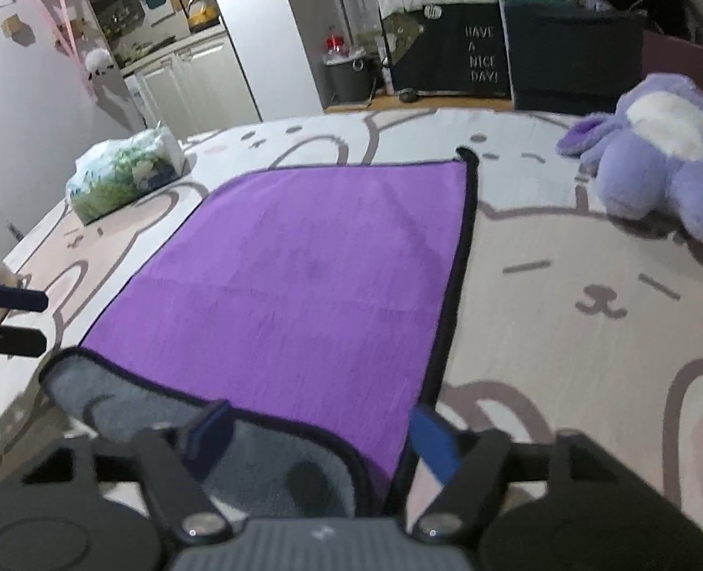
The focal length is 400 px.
**How far away does the point at (58,194) sit from the point where this was shot?
[1] 4.309m
[2] 9.416m
[3] 1.972m
[4] 0.902m**
4

**0.11m — is the point at (572,374) closer than that to the camera?
[1] No
[2] Yes**
1

**Where along the depth axis is the point at (421,464), counting from the camera?
[1] 0.350m
[2] 0.177m**
2

**Tell me the distance from the viewpoint to the point at (583,144).
[1] 0.234m
[2] 0.331m
[3] 0.663m
[4] 0.468m**
2

**Can you estimate how far the point at (58,194) is from the point at (116,248)?
[1] 1.171m
[2] 0.503m
[3] 0.767m
[4] 1.788m**
3

**distance from camera to the point at (182,158)?
[1] 0.078m
[2] 0.551m
[3] 0.287m
[4] 0.150m**
2

**Estimate how far from the lens the point at (116,248) is.
[1] 0.418m
[2] 0.850m**
1

